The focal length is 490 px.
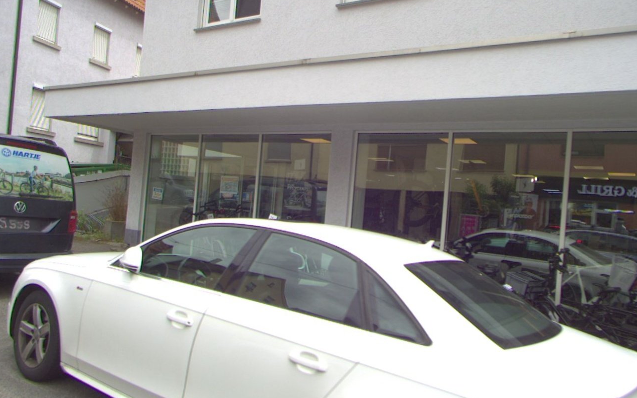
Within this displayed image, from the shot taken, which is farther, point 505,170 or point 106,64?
point 106,64

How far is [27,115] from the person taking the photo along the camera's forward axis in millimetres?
16899

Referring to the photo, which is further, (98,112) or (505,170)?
(505,170)

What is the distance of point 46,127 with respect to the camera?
697 inches

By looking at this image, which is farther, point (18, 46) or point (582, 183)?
point (18, 46)

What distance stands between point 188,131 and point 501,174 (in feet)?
30.0

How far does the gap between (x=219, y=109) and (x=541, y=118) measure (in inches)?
162

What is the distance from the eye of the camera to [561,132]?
5772mm

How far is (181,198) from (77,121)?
6570 mm

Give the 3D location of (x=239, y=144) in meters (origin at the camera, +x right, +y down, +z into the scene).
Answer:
(-1.92, -1.28, 11.99)

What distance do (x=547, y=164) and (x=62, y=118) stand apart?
10060mm

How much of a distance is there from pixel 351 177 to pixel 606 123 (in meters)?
3.35

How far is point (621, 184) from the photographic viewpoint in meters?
14.1

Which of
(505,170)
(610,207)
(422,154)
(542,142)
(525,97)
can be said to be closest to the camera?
(525,97)

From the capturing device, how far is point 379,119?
21.6ft

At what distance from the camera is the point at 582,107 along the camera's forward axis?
4924 millimetres

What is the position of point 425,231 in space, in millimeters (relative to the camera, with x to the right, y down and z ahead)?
(2686, 786, 12212)

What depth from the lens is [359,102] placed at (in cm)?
556

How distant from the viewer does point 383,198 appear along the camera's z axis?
20.7 m

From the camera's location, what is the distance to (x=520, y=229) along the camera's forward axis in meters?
6.11

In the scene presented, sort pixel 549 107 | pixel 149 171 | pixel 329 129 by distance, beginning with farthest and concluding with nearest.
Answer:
pixel 149 171 > pixel 329 129 > pixel 549 107

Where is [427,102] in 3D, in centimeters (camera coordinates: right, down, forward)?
(115, -98, 514)

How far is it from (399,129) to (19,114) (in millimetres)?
14890
